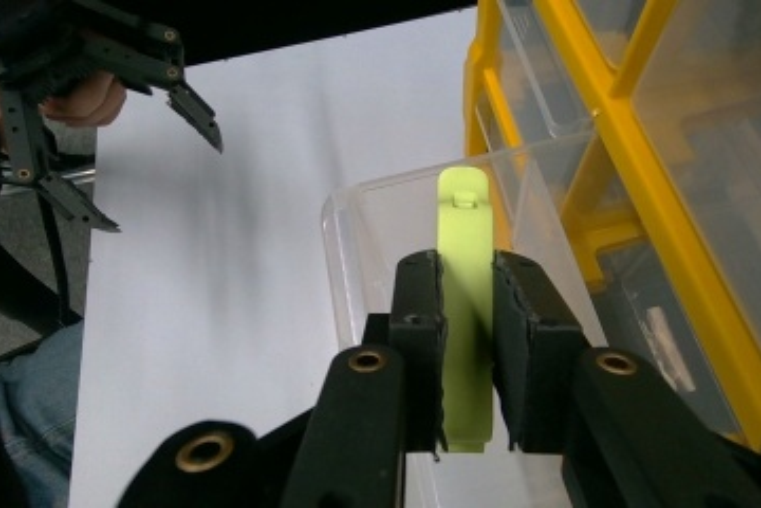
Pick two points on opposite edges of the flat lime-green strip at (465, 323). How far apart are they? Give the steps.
Physical size ≈ 5.8 cm
Edges: (465, 168), (465, 451)
Size in pixels = 451 - 168 = 283 px
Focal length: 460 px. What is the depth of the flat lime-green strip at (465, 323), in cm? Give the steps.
Distance = focal length · physical size / size in pixels = 460 · 5.8 / 283 = 9.4 cm
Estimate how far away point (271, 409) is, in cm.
32.4
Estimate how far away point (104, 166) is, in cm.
42.0
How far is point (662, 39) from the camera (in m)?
0.131
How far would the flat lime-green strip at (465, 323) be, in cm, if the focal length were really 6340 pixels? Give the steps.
Distance = focal length · physical size / size in pixels = 6340 · 5.8 / 283 = 129.9 cm
